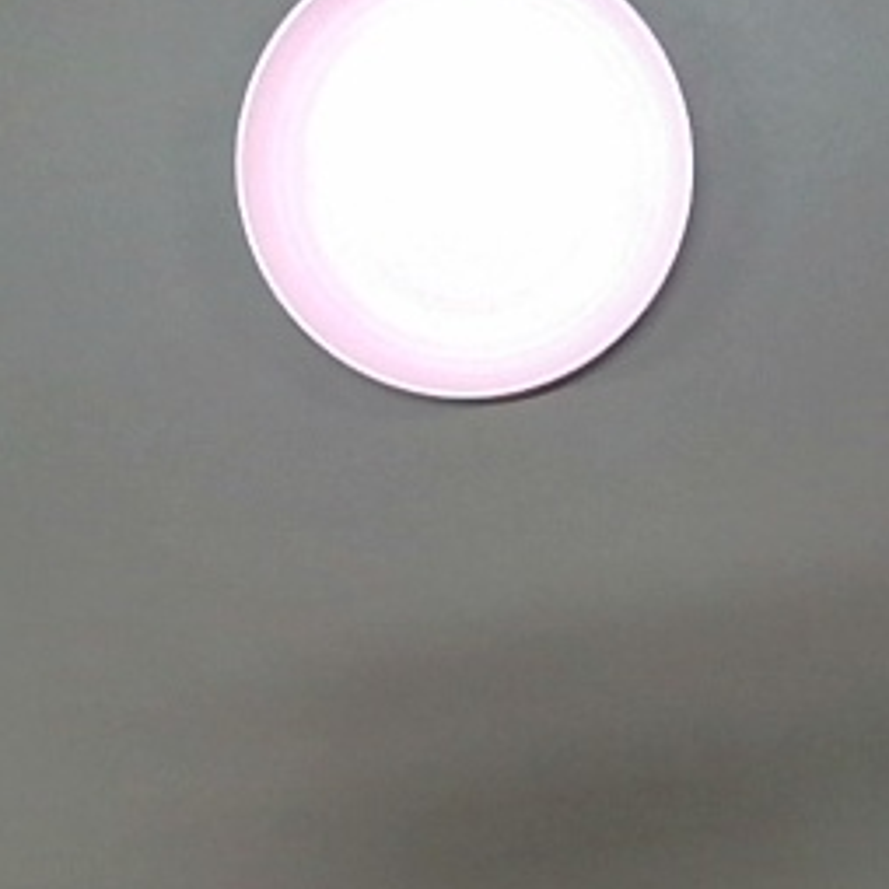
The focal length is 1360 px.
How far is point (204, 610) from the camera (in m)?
0.638
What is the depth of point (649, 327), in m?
0.615
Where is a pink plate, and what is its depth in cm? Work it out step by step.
Position in the image: (463, 148)
Opposite edges: (239, 166), (691, 166)
Apparent size = 691 - 239 = 452 px
Actual size ≈ 19.7 cm
Distance = focal length × actual size / apparent size = 1360 × 19.7 / 452 = 59.3 cm
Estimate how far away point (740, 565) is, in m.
0.628
